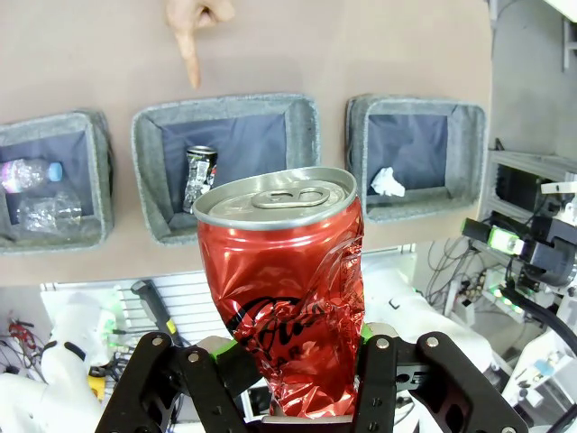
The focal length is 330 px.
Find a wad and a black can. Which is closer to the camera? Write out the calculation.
Wad: pixel (388, 182), depth ≈ 61.1 cm
Black can: pixel (198, 178), depth ≈ 51.2 cm
Compare the depths: 51.2 < 61.1
Answer: black can
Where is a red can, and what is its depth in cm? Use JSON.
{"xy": [288, 284], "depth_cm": 9.2}
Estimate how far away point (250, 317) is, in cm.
9.4
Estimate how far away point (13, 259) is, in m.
0.504
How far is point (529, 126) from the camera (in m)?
1.766
